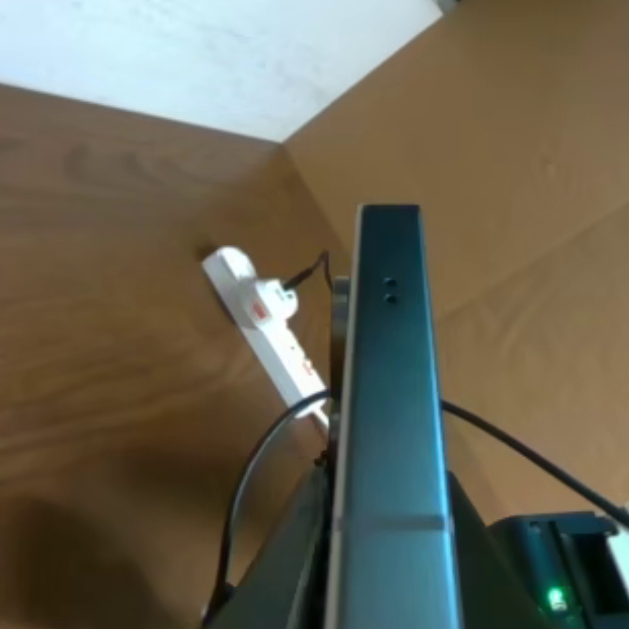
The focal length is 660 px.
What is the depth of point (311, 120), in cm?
117.3
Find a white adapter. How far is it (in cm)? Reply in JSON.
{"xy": [258, 299], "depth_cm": 72.1}
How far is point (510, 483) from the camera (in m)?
1.08
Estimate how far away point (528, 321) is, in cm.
107.7
